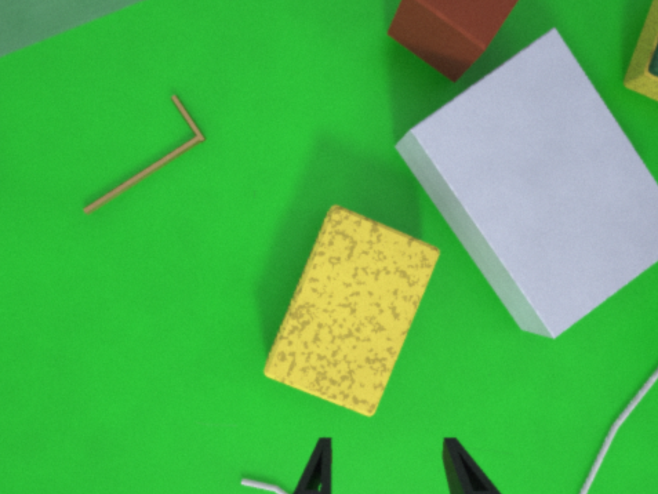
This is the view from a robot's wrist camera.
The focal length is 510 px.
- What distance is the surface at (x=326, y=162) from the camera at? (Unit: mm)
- Around 278 mm
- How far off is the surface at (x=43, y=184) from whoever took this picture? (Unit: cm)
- Around 26.5 cm
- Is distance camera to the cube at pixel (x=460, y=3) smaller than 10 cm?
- No
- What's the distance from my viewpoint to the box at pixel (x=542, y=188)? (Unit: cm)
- Around 24.9 cm
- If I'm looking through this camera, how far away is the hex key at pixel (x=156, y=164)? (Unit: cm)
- Around 26.6 cm
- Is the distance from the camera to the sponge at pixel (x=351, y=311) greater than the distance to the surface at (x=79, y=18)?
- No
